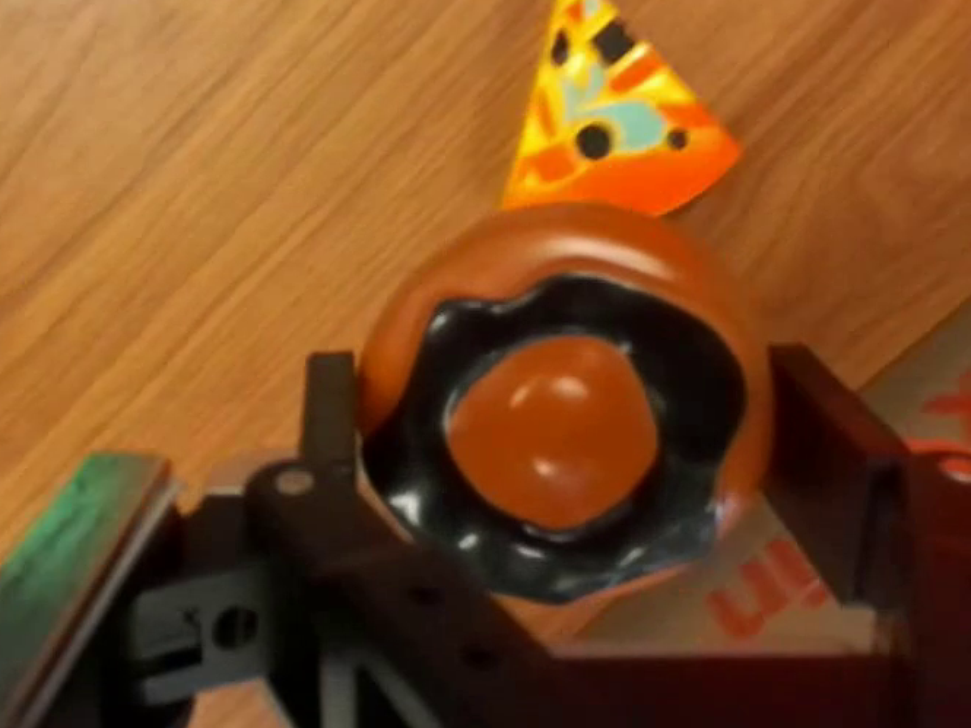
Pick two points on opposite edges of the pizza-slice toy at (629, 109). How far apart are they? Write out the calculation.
Actual size ~ 5.4 cm
Opposite edges: (534, 85), (731, 136)
Size in pixels = sqrt((731 - 534)**2 + (136 - 85)**2) = 203 px
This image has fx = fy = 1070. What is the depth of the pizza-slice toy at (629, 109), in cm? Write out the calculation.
Depth = focal length * actual size / size in pixels = 1070 * 5.4 / 203 = 28.5 cm
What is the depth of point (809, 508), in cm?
14.6
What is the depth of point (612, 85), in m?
0.287
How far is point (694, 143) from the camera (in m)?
0.287
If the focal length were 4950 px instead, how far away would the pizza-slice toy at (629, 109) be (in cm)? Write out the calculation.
Depth = focal length * actual size / size in pixels = 4950 * 5.4 / 203 = 131.7 cm
